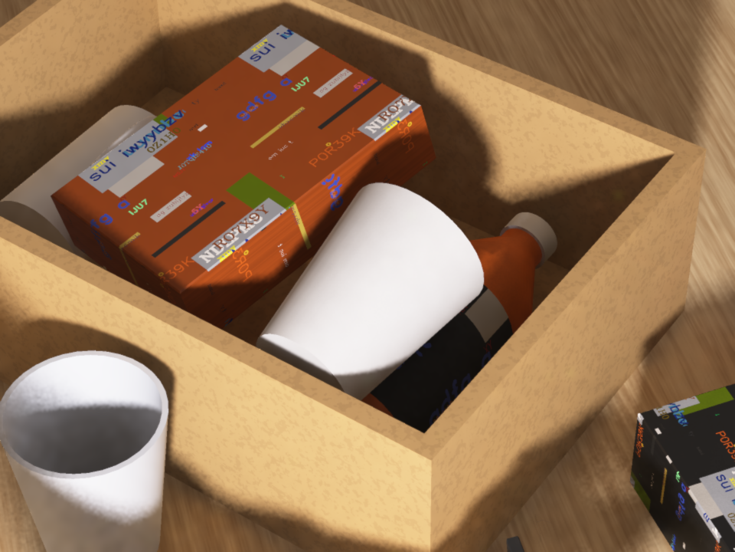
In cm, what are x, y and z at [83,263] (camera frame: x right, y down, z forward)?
(-14.2, -0.6, 100.9)

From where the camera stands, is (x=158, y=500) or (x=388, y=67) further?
(x=388, y=67)

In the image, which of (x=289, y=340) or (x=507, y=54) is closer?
(x=289, y=340)

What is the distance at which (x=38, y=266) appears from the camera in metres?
1.019

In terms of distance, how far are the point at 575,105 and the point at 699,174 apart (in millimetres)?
77

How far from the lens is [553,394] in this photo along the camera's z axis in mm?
1018

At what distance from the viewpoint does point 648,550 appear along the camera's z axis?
40.44 inches

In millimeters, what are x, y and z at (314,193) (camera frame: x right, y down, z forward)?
(-27, -42, 1040)

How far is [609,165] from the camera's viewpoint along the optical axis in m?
1.099

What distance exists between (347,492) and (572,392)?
14.1 centimetres

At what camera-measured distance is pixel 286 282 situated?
1165 mm

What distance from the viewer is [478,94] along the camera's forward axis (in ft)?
3.696

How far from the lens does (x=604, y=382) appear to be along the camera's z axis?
3.541 feet

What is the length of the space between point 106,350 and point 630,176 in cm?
29.7

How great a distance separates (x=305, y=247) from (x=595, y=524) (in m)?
0.206

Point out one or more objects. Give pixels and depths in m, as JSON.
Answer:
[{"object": "box", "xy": [243, 176], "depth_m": 1.057}]

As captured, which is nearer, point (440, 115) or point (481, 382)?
point (481, 382)

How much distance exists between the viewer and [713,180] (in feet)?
4.028
